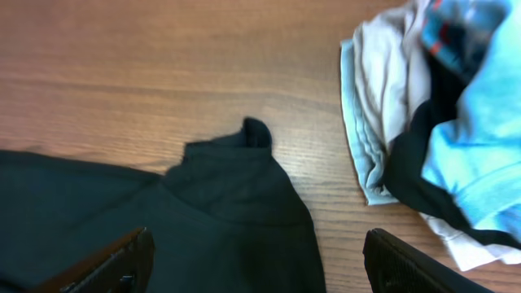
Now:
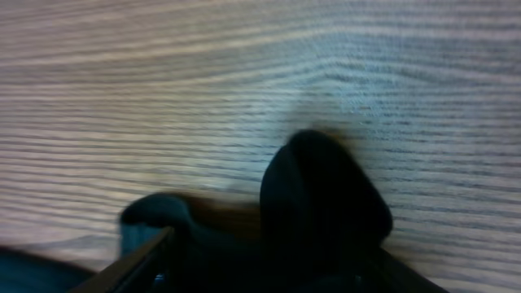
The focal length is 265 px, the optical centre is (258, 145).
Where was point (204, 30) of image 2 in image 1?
[224, 84]
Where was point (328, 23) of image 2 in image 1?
[269, 88]
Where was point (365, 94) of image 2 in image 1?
[278, 113]
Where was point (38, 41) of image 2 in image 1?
[150, 77]
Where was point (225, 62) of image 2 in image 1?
[231, 96]
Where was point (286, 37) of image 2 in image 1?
[254, 91]
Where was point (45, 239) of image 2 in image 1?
[139, 162]
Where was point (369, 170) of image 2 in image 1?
[278, 138]
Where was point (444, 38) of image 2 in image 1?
[304, 98]
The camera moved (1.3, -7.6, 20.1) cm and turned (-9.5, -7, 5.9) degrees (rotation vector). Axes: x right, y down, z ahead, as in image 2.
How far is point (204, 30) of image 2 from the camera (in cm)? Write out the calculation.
Match in image 1: (224, 84)
Lens distortion: small
With the camera's turn undone = (224, 84) rotated by (9.5, 7, -5.9) degrees = (247, 39)
Parallax in x = 247 - 204 = 43 px
Pixels from centre = 247 - 258 = -11 px
Depth = (focal length × move right - pixels from centre × move ahead) / parallax = (265 × 1.3 - (-11) × 20.1) / 43 = (344.5 - (-221.1)) / 43 = 565.6 / 43 = 13.2 cm
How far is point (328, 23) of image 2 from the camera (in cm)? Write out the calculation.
Match in image 1: (269, 88)
Lens distortion: small
With the camera's turn undone = (269, 88) rotated by (9.5, 7, -5.9) degrees = (295, 36)
Parallax in x = 295 - 328 = -33 px
Pixels from centre = 295 - 258 = 37 px
Depth = (focal length × move right - pixels from centre × move ahead) / parallax = (265 × 1.3 - 37 × 20.1) / (-33) = (344.5 - 743.7) / (-33) = -399.2 / (-33) = 12.1 cm
